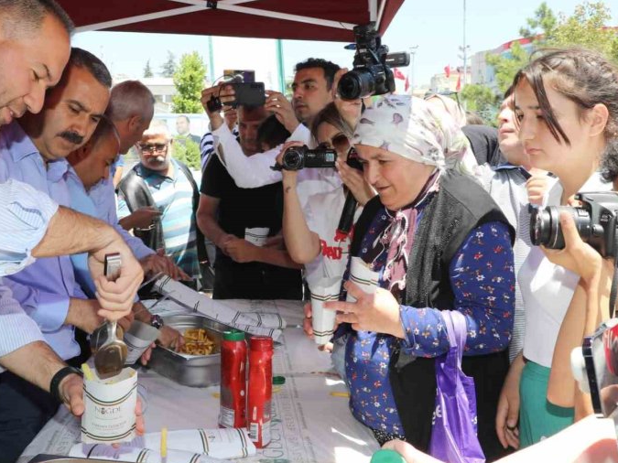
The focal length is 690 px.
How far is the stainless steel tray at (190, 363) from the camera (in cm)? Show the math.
Opposite edges: (152, 351), (220, 376)
Actual span ≈ 22.8 cm
Apparent span = √((220 − 152)² + (376 − 351)²) = 72 px
Depth = focal length × actual span / apparent span = 690 × 22.8 / 72 = 218.5 cm
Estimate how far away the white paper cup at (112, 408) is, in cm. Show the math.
Opposite edges: (87, 363), (87, 443)
Actual span ≈ 16.3 cm
Apparent span = 443 − 363 = 80 px
Depth = focal length × actual span / apparent span = 690 × 16.3 / 80 = 140.6 cm
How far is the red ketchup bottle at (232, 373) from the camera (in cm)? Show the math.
Opposite edges: (234, 329), (232, 428)
Actual span ≈ 24.8 cm
Apparent span = √((234 − 232)² + (428 − 329)²) = 99 px
Depth = focal length × actual span / apparent span = 690 × 24.8 / 99 = 172.8 cm
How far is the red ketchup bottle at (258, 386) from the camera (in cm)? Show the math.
Opposite edges: (261, 336), (256, 447)
Actual span ≈ 27.4 cm
Apparent span = √((261 − 256)² + (447 − 336)²) = 111 px
Depth = focal length × actual span / apparent span = 690 × 27.4 / 111 = 170.3 cm
